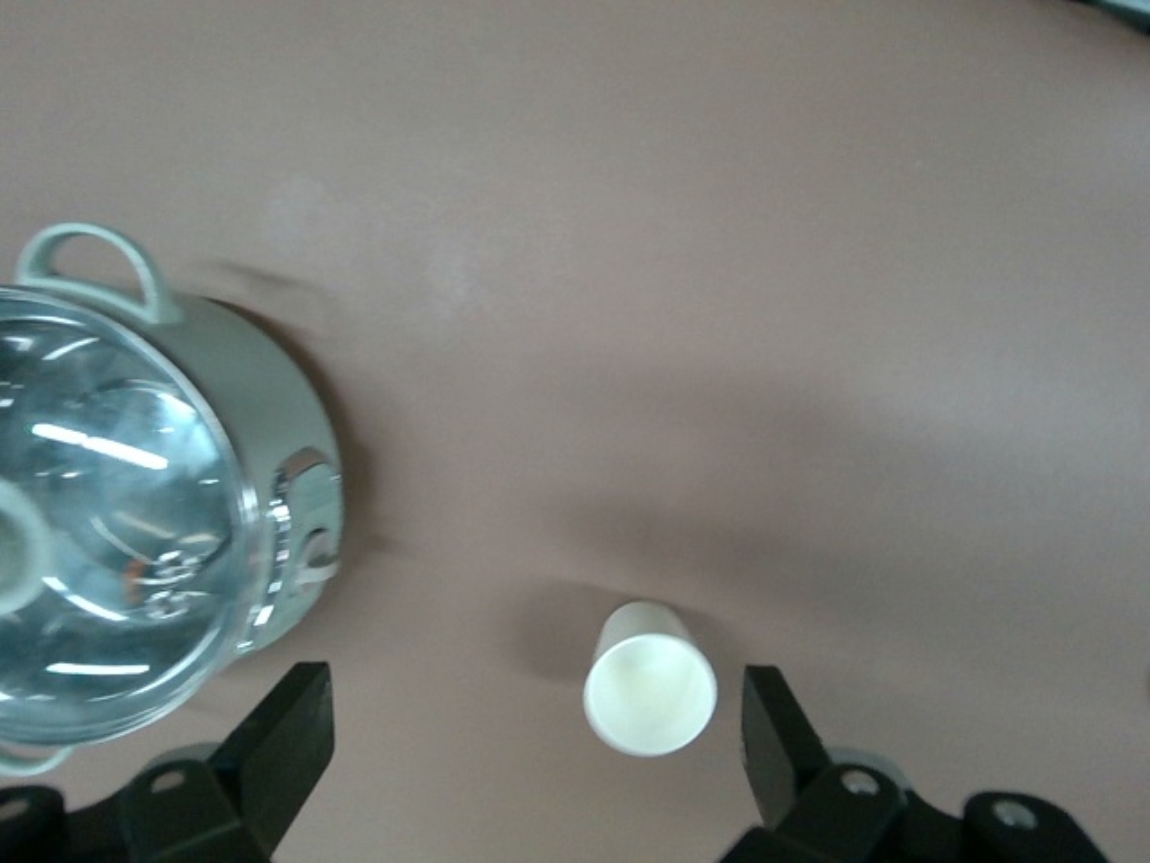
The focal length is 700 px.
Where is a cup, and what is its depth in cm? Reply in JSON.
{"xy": [649, 691], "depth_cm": 42.6}
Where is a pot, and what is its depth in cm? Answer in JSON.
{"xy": [173, 486], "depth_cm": 44.5}
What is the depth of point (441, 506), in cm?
48.8
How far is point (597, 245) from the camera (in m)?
0.459
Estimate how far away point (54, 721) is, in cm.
37.5
